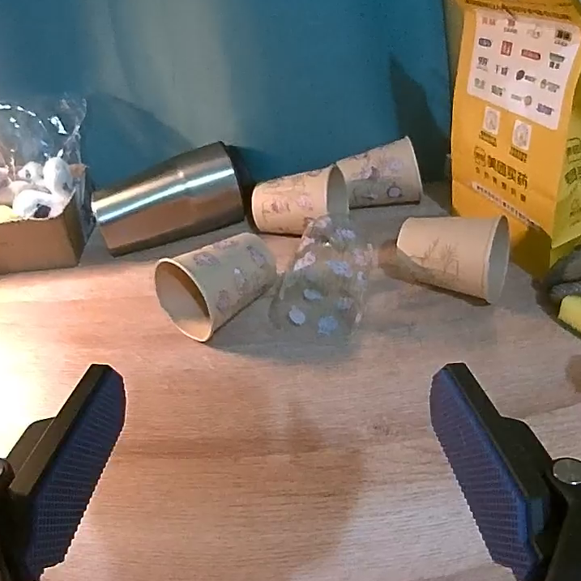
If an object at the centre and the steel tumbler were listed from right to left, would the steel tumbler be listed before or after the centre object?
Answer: After.
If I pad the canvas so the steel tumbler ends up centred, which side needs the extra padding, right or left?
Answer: Left.
